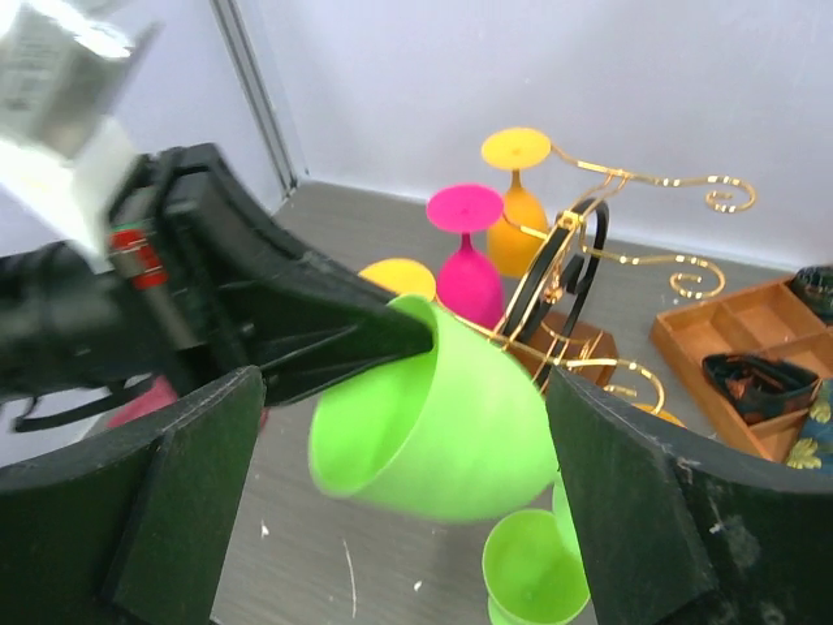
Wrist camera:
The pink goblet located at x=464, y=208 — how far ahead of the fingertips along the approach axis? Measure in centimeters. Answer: 32.2 centimeters
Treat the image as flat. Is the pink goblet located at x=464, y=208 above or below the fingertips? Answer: above
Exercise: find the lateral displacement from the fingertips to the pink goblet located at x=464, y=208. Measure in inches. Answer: right by 2.2 inches
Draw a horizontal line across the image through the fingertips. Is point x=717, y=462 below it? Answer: yes
